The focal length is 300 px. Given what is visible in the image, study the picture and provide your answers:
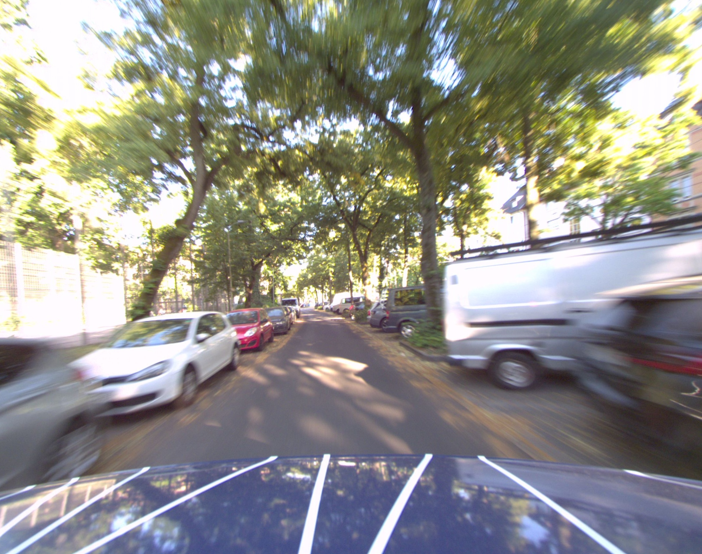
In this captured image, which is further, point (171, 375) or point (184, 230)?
point (184, 230)

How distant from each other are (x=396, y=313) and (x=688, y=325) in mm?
8768

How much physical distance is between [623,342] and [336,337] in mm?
11583

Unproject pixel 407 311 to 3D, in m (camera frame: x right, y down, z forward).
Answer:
(1.94, 1.23, 10.80)

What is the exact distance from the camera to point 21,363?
7.51ft

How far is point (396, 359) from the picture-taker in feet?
27.0

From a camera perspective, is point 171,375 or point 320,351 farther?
point 320,351

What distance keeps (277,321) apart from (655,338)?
44.3ft

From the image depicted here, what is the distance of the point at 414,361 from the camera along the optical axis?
7805 mm

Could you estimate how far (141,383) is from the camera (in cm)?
378

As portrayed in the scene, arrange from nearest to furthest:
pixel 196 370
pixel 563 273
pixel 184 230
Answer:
pixel 563 273
pixel 196 370
pixel 184 230

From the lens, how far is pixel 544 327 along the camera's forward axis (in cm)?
448

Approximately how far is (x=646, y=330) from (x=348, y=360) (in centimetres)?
648

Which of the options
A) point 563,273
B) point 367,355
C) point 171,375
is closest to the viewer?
point 171,375

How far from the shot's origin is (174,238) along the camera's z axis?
1051 centimetres

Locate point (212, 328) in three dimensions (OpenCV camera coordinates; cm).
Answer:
(-301, 111, 620)

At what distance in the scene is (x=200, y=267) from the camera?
67.9 feet

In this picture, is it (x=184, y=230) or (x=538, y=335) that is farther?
(x=184, y=230)

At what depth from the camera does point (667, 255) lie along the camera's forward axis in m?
4.12

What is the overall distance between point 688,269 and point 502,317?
2051 mm

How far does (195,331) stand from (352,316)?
17857 millimetres

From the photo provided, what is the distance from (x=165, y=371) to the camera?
409 cm

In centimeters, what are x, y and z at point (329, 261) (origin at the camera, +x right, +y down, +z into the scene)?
(-387, -245, 5067)
